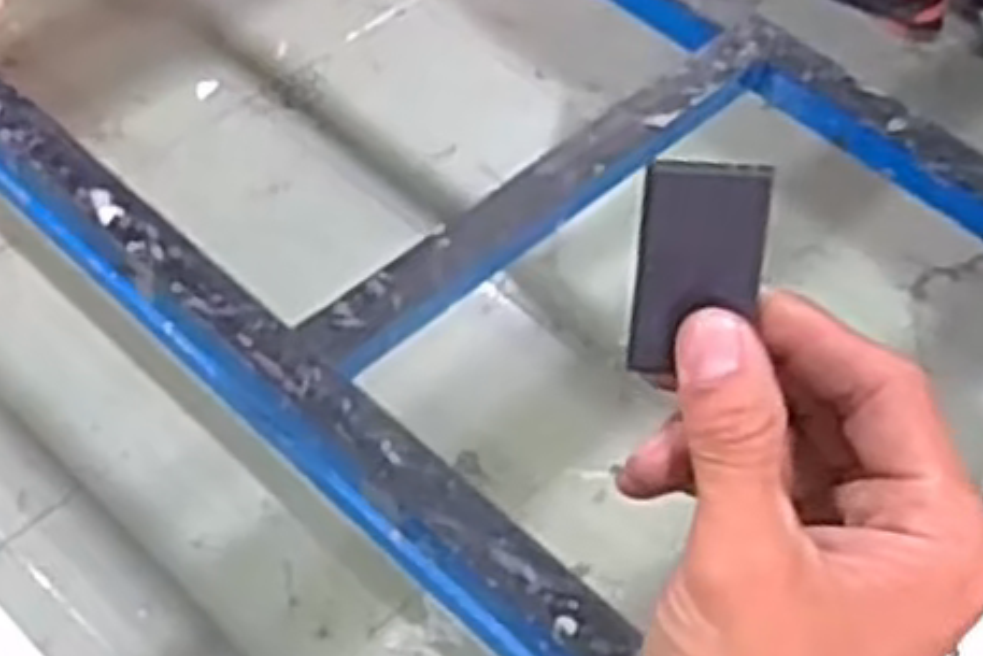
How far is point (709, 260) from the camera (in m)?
0.376
